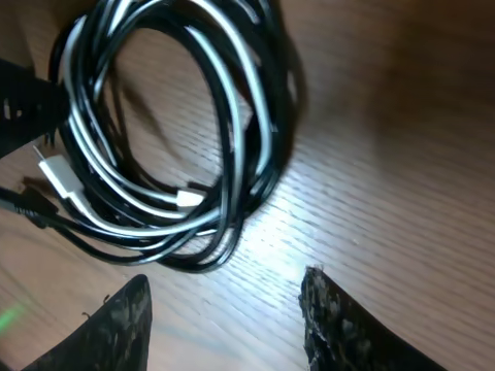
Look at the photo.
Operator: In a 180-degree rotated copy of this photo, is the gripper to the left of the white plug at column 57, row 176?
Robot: yes
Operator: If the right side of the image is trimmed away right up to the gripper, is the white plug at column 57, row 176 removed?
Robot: no
